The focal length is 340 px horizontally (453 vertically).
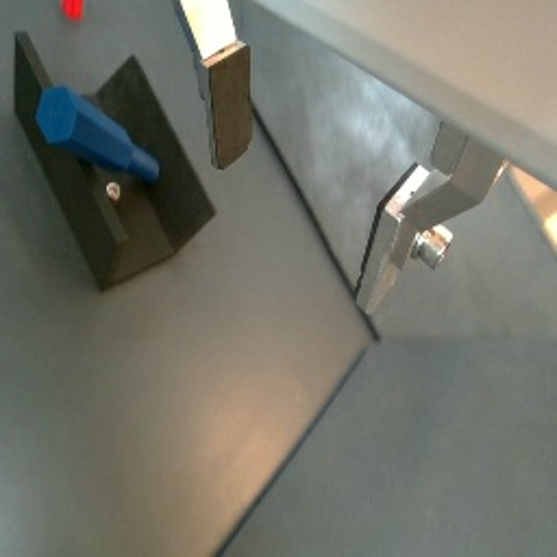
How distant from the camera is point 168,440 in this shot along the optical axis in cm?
21.6

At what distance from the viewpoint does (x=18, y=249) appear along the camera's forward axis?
208 millimetres

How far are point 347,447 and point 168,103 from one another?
28.3 centimetres

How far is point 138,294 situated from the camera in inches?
9.49

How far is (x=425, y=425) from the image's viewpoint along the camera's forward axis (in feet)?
0.909

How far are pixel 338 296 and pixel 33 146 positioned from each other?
11.21 inches

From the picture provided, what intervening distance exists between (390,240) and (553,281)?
345 millimetres

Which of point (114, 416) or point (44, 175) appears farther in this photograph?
point (44, 175)

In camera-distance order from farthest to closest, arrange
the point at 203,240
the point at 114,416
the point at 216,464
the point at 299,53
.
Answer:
the point at 299,53 > the point at 203,240 > the point at 216,464 > the point at 114,416

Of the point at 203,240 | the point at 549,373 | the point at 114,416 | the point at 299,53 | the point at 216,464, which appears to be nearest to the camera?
the point at 114,416

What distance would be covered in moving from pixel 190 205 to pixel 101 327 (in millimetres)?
92

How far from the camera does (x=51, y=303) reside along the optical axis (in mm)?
207

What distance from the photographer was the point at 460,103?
8.7cm

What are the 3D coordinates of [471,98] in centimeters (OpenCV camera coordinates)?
(5.0, -3.4, 8.5)

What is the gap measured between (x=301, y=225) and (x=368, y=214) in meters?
0.077

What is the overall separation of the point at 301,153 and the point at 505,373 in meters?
0.268

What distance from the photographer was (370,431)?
10.69 inches

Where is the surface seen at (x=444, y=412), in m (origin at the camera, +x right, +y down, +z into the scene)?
(0.147, 0.084, 0.287)

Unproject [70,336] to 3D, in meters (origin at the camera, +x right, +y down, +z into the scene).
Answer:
(-0.123, 0.025, 0.207)

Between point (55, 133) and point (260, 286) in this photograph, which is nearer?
point (55, 133)

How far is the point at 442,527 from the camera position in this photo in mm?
215

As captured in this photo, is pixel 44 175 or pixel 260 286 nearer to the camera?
pixel 44 175

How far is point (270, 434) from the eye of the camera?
0.851ft
